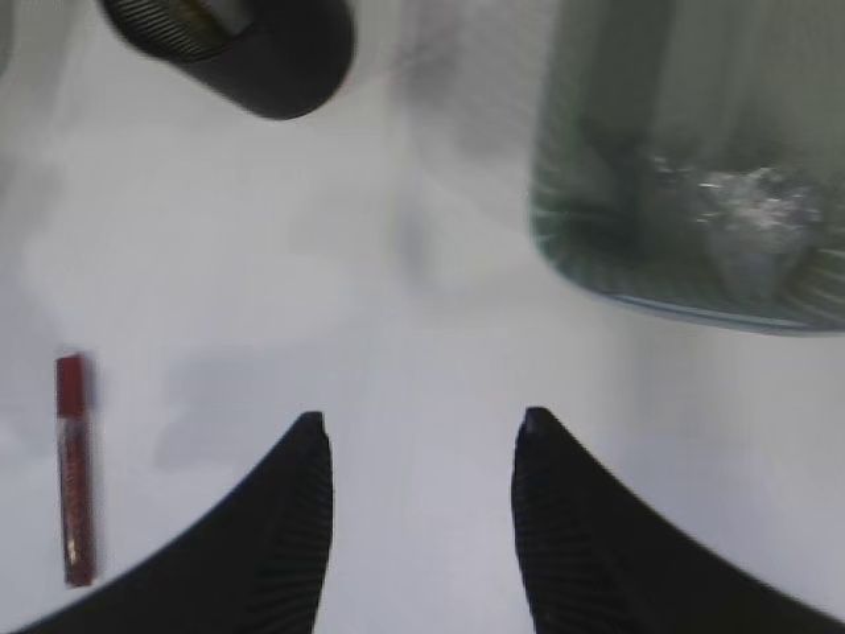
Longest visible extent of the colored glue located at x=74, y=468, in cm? Maybe 13.2 cm.
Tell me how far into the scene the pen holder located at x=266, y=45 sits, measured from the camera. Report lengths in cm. Roughly 26.9 cm.
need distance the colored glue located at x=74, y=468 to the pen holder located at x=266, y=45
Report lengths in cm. Roughly 26.1 cm.
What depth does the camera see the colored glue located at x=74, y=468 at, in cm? I'd say 37.0 cm.
